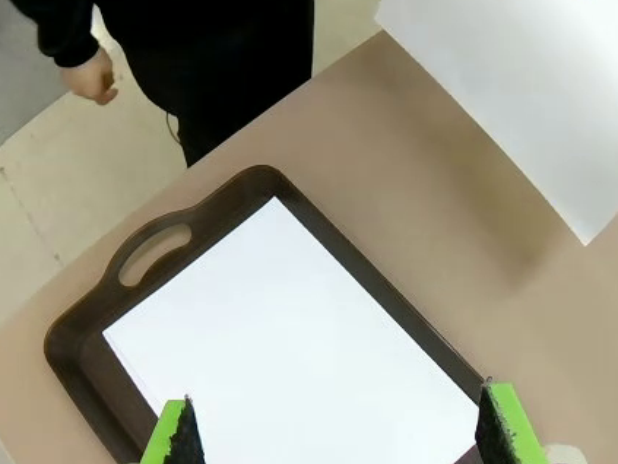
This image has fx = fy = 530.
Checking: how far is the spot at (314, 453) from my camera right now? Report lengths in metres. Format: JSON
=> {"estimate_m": 0.437}
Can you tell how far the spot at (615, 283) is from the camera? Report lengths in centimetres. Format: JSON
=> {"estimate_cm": 49.6}
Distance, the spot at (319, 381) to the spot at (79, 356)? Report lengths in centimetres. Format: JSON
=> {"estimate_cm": 23.1}
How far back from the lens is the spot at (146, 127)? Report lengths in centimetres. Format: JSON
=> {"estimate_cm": 162.8}
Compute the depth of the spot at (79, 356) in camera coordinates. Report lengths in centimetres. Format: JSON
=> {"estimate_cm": 46.6}
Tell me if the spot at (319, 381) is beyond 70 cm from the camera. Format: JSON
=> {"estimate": false}
